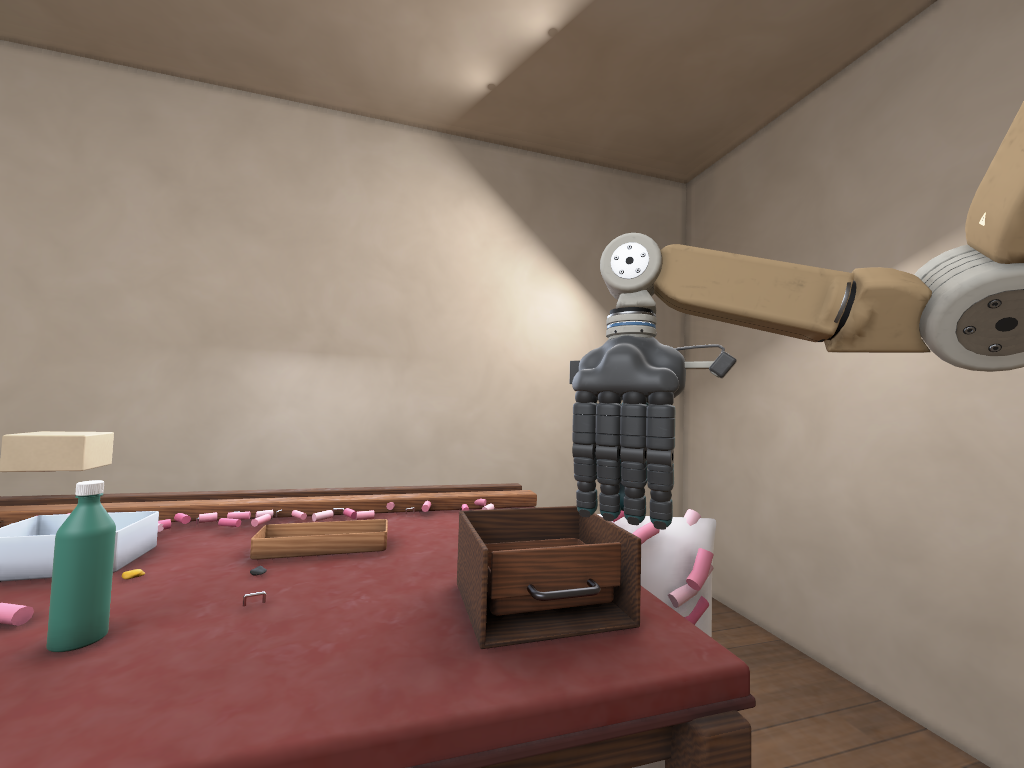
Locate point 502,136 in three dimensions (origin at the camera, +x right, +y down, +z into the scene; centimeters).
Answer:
(-5.4, -140.3, 235.5)

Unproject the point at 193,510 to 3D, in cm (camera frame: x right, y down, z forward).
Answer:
(-87.2, 34.6, 113.8)

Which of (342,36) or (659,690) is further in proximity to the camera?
(342,36)

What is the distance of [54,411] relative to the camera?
71.21 inches

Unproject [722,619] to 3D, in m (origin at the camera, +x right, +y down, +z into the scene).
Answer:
(1.097, 1.227, 2.165)

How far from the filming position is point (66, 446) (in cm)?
114.9

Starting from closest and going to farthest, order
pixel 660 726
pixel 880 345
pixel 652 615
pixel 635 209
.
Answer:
pixel 880 345, pixel 660 726, pixel 652 615, pixel 635 209

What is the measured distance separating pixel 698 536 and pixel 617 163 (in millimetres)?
2300

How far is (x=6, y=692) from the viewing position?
478 mm

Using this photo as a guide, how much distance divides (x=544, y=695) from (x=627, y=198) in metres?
2.76

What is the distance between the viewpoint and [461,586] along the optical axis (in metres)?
0.74

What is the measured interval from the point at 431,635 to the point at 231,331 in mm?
1963

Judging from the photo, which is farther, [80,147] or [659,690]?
[80,147]

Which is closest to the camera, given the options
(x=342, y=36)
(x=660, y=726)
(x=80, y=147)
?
(x=660, y=726)

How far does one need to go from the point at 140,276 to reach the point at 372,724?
2.31 m

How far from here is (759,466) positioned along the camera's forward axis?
214.9 centimetres

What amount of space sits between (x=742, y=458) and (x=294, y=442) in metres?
2.34

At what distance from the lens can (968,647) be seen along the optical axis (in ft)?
4.45

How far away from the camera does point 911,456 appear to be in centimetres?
152.7

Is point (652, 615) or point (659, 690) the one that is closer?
point (659, 690)

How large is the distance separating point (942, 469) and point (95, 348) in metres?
3.41

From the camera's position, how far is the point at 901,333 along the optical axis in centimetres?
40.4

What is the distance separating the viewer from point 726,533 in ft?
7.67
